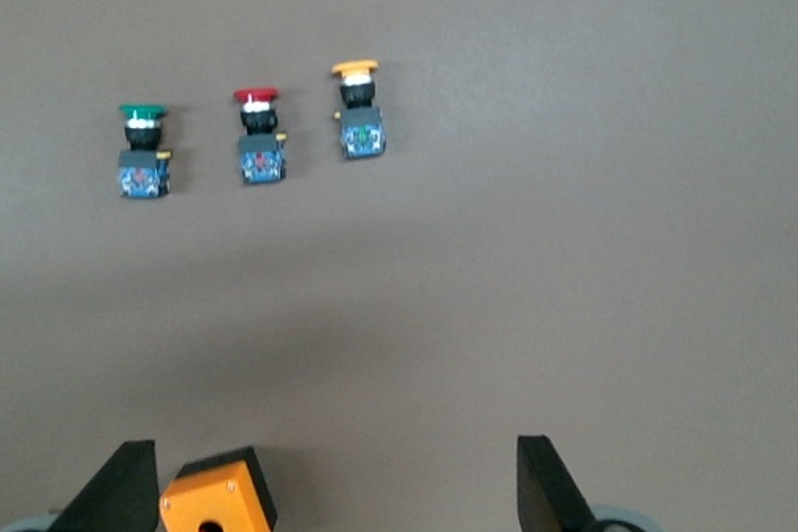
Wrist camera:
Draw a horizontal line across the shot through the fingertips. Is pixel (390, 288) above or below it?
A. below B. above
B.

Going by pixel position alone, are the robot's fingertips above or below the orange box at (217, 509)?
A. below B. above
B.

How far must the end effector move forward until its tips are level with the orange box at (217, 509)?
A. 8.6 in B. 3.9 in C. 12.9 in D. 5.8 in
C.

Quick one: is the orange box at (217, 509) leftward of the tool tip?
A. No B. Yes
B.

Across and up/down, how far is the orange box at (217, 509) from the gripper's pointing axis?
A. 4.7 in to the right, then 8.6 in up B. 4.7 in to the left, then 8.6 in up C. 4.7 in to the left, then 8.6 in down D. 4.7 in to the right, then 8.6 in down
C.

